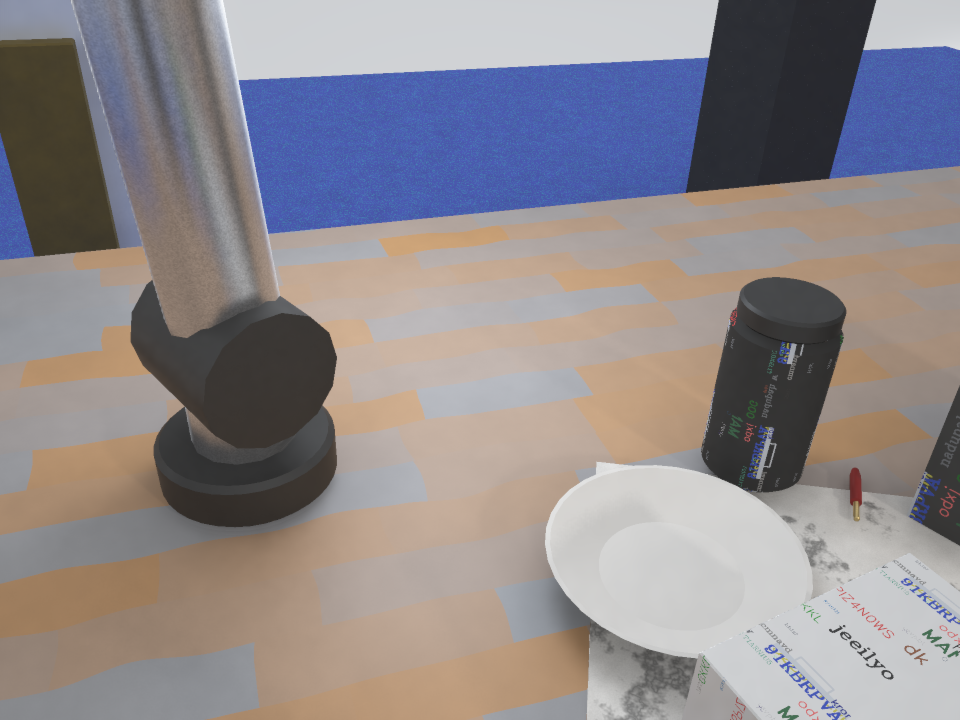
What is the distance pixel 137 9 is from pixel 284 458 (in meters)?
0.279

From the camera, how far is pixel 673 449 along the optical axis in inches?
24.67

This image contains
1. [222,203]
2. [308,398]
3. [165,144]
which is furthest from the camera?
[308,398]

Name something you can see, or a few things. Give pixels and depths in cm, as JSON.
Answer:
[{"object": "plate", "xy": [674, 557], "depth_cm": 52.6}, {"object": "plug", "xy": [855, 492], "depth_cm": 57.8}]

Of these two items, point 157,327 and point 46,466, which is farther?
point 46,466

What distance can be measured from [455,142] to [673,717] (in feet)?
11.219

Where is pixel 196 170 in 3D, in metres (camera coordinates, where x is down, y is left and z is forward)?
(-0.097, 0.146, 0.434)

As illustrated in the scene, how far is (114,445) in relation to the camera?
61.0 centimetres

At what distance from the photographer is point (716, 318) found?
797mm

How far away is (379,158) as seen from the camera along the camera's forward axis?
3.456 meters

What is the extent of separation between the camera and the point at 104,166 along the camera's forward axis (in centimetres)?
189.2

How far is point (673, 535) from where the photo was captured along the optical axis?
1.778ft

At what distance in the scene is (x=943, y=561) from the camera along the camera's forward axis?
0.536 meters

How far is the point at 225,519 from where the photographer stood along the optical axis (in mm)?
535

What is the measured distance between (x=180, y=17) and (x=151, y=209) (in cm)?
10.1

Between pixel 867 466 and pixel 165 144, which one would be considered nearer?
pixel 165 144

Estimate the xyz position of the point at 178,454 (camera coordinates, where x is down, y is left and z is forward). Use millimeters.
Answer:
(62, 196, 550)

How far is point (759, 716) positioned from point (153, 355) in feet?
1.276
